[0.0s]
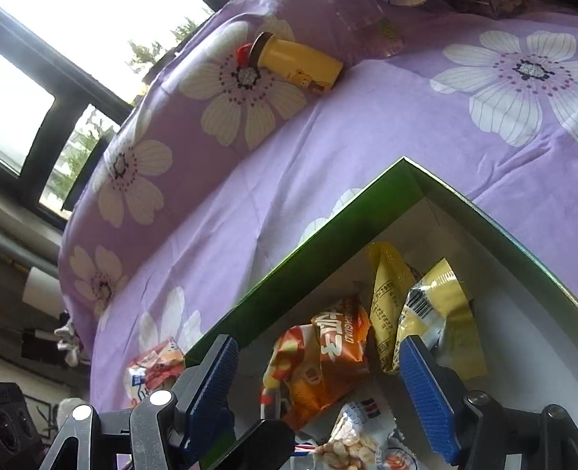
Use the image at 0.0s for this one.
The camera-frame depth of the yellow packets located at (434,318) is 0.115 meters.
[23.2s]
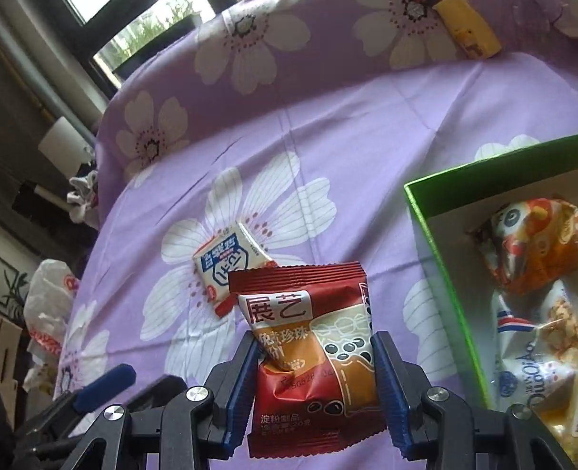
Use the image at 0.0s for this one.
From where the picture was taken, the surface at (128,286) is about 0.557 meters away.
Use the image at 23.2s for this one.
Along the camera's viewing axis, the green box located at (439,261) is 0.123 meters out.
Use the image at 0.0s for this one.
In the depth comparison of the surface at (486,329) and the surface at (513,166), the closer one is the surface at (486,329).
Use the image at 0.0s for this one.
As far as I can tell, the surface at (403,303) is 0.137 meters from the camera.
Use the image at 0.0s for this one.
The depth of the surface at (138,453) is 0.049 meters.
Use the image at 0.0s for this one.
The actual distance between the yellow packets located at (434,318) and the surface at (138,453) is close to 0.123 meters.
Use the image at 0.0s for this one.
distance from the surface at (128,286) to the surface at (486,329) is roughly 0.627 meters
